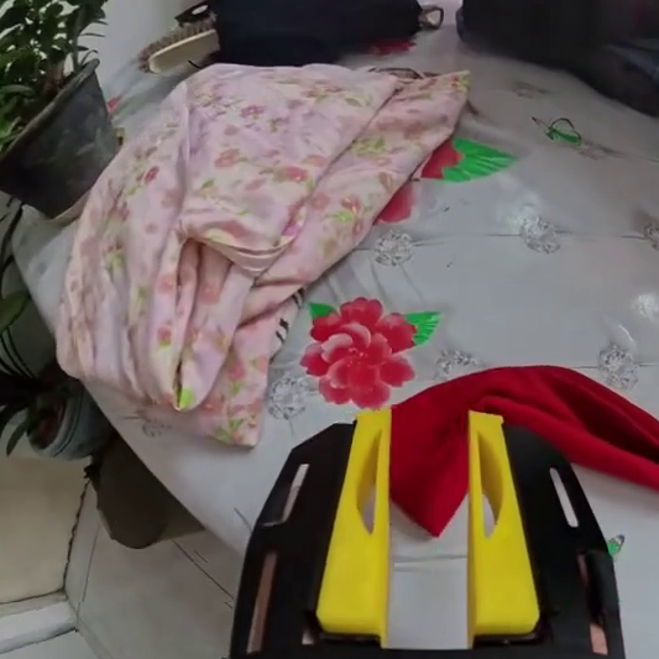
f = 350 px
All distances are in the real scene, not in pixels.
The spot at pixel (289,401) and the spot at pixel (544,409) sit about 190 millimetres from each other.
Of the spot at pixel (397,395) and the spot at pixel (652,131), the camera is closer to the spot at pixel (397,395).
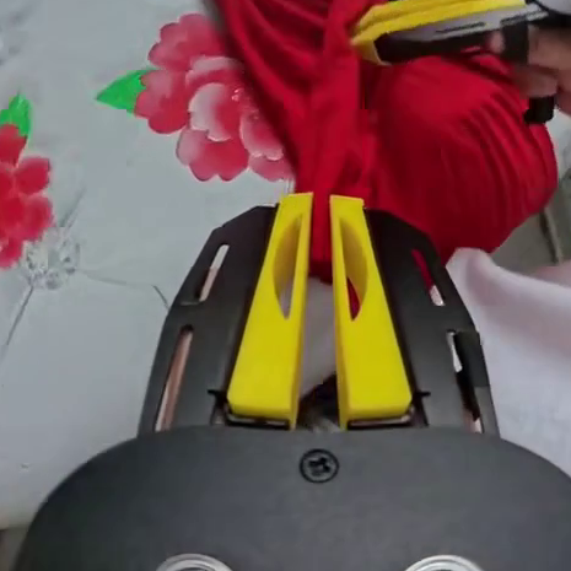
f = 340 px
The spot at pixel (103,190) and the spot at pixel (499,198) sit about 354 millimetres from each other.
Of the spot at pixel (499,198) and the spot at pixel (103,190), the camera is closer to the spot at pixel (103,190).
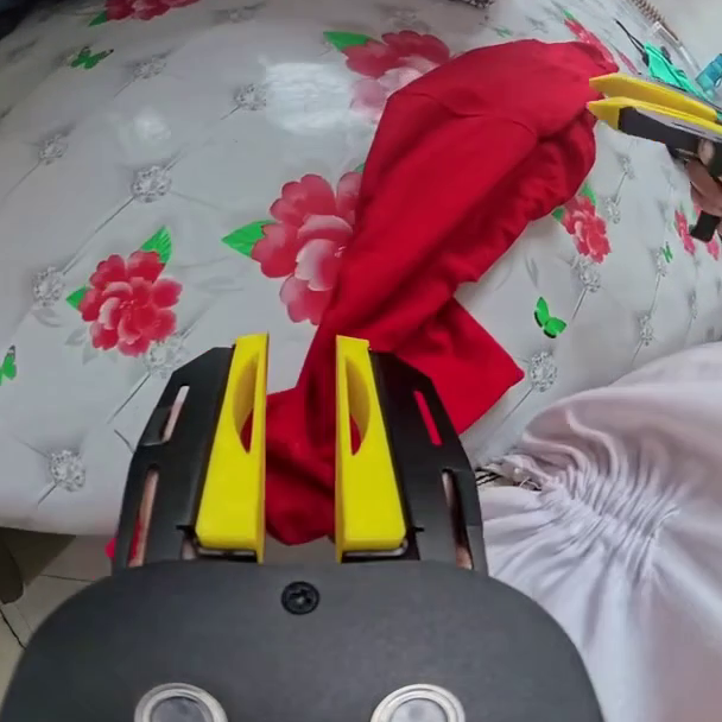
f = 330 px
The spot at pixel (356,81) and the spot at pixel (289,290) sit about 239 millimetres from each other.
Of the spot at pixel (356,81) and the spot at pixel (94,329), the camera is closer to the spot at pixel (94,329).
